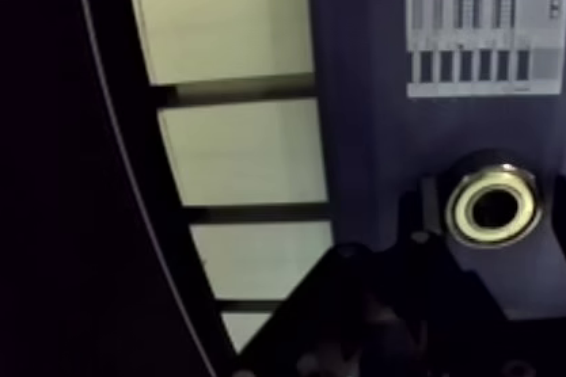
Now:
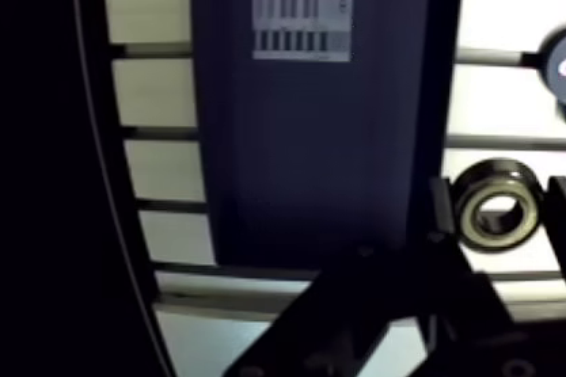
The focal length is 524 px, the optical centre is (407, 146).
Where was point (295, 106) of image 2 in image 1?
[473, 164]
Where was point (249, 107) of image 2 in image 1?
[398, 171]
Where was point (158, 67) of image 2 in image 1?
[237, 116]
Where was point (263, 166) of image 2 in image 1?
hidden
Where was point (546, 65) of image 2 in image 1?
out of view
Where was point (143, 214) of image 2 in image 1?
[227, 318]
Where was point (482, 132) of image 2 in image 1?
out of view
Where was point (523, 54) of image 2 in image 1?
out of view
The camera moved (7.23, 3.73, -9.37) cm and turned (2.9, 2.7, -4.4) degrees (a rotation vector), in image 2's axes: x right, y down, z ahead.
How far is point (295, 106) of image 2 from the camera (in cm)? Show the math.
In image 1: (473, 164)
Lens distortion: small
Corrected for the turn = (473, 164) rotated by (-2.9, -2.7, 4.4) degrees = (446, 195)
Parallax in x = 446 − 295 = 151 px
Pixels from centre = 446 − 407 = 39 px
Depth = (focal length × move right − pixels from centre × move ahead) ÷ parallax = (524 × 7.23 − 39 × (-9.37)) ÷ 151 = (3788.52 − (-365.43)) ÷ 151 = 4153.95 ÷ 151 = 27.5 cm
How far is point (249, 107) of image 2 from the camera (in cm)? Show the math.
In image 1: (398, 171)
Lens distortion: too large to triangulate
Depth by eye ≈ 26.9 cm
